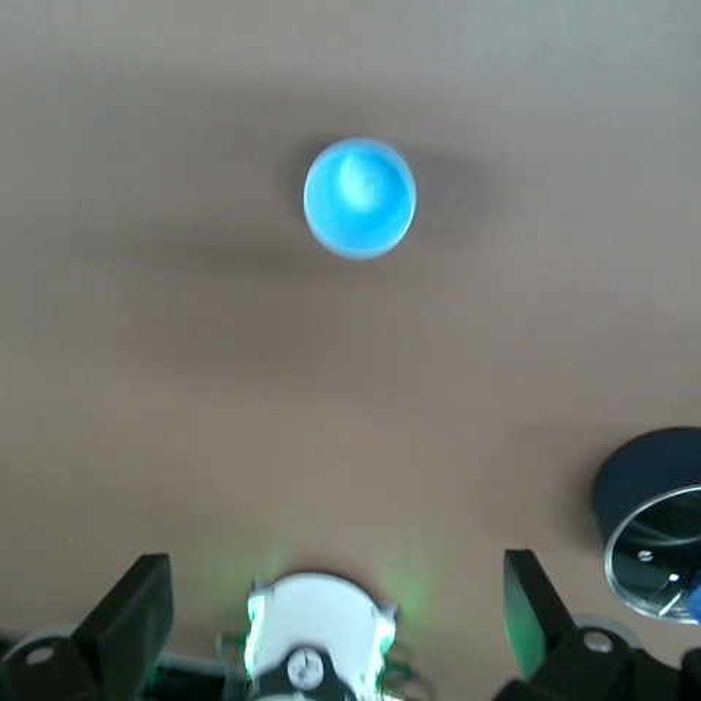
In this picture, how far from the camera is the empty blue cup at pixel (361, 197)? Give it in mm. Leave out the unit.
Answer: 449
In the gripper frame, what is the left/right and up/down move toward the empty blue cup at pixel (361, 197)? Give it in mm. Leave out the unit. Count right and down as positive.
Answer: [1, -149]
